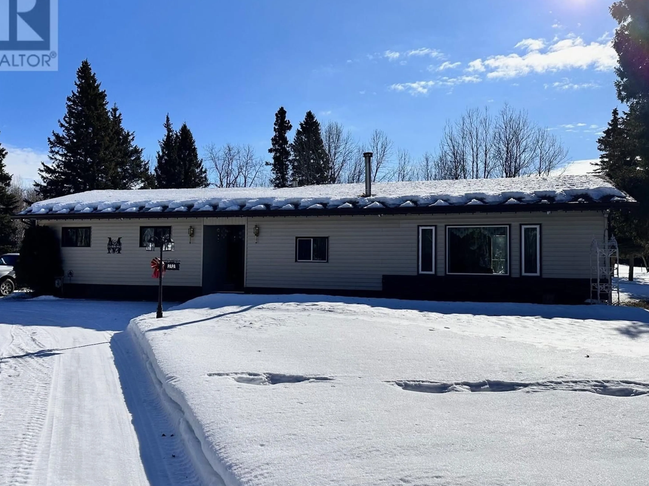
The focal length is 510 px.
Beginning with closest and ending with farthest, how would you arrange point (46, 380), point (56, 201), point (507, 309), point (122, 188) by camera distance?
point (46, 380)
point (507, 309)
point (56, 201)
point (122, 188)

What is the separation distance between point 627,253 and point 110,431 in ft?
84.1

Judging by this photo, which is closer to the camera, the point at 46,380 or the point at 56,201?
the point at 46,380

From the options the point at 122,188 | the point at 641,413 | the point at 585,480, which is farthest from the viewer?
the point at 122,188

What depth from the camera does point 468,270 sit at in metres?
13.1

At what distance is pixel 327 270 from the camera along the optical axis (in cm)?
1429

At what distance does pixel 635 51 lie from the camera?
1834cm

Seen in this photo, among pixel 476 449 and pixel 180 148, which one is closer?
pixel 476 449

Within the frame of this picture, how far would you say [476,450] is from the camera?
3350 millimetres

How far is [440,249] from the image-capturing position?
525 inches

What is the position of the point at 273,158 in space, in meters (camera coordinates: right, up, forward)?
(-4.24, 7.08, 42.24)

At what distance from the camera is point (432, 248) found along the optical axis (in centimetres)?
1341

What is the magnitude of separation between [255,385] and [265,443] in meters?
1.57

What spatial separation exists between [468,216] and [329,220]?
12.3 feet

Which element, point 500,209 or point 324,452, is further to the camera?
point 500,209

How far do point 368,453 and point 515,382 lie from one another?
7.49 ft

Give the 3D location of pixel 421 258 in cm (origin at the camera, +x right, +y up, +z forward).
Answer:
(257, -41, 1351)

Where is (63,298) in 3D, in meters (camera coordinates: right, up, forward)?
(-8.20, -1.74, 16.09)

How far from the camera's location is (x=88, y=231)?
53.4ft

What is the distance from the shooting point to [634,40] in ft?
60.0

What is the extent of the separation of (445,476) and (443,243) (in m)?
10.7

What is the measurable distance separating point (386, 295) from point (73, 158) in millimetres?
29620

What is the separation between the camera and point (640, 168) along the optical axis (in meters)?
19.3
